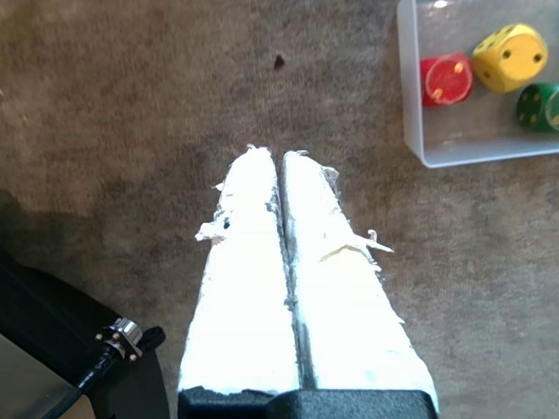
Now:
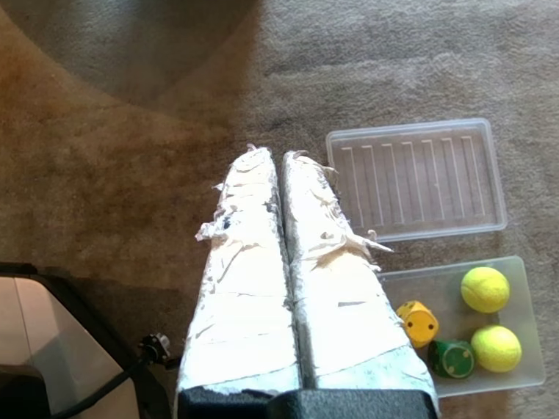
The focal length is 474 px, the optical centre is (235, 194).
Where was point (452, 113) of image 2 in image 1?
out of view
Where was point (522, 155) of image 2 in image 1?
out of view
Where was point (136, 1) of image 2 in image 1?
out of view
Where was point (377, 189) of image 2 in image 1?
out of view
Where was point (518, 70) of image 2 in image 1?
out of view
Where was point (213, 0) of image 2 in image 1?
out of view
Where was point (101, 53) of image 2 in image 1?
out of view
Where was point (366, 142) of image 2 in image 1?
out of view
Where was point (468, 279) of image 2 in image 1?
out of view
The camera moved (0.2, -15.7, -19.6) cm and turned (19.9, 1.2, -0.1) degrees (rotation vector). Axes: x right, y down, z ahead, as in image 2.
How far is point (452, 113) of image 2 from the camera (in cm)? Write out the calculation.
Same point in image 1: out of view, so can't triangulate
Depth ≈ 76.4 cm
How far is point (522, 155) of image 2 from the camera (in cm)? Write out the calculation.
Same point in image 1: out of view, so can't triangulate
Depth ≈ 75.6 cm
